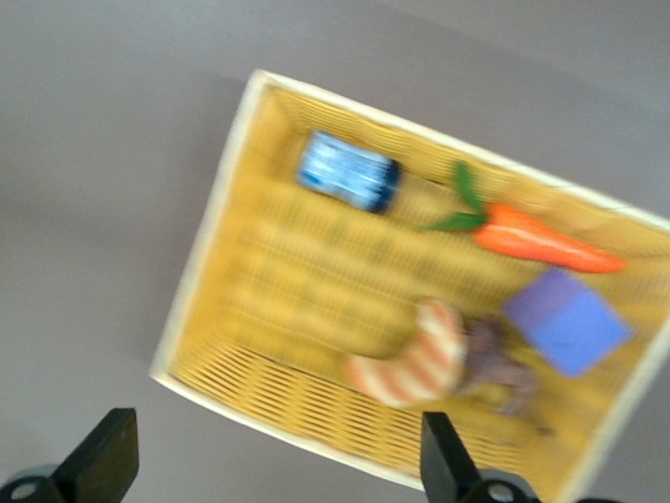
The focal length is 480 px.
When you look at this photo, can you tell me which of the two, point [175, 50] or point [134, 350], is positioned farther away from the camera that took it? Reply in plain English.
It's point [134, 350].
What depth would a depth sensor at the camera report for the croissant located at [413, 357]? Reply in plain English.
That's 0.445 meters.
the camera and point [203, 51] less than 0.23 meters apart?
no
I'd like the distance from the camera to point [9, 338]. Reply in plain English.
It's 0.473 meters away.
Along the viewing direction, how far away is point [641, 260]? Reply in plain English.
Estimated at 0.436 meters.
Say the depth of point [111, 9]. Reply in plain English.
The camera is 0.399 meters from point [111, 9].
